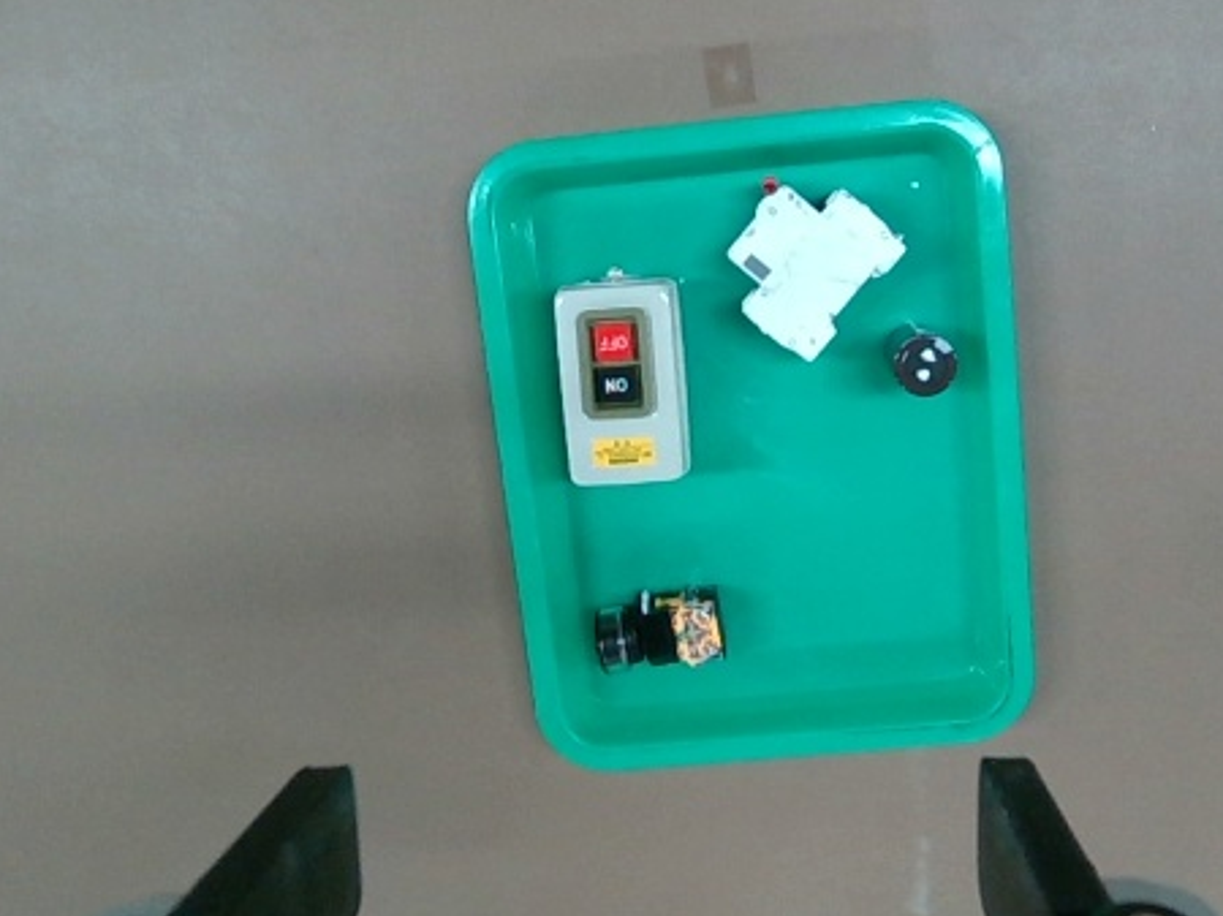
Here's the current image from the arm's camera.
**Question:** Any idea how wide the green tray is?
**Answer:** Approx. 0.261 metres.

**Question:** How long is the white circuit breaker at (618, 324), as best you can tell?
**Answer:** Approx. 0.100 metres.

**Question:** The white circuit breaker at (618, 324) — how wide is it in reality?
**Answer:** Approx. 0.060 metres.

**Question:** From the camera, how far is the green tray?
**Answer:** Approx. 0.565 metres.

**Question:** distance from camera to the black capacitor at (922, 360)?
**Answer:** Approx. 0.501 metres.

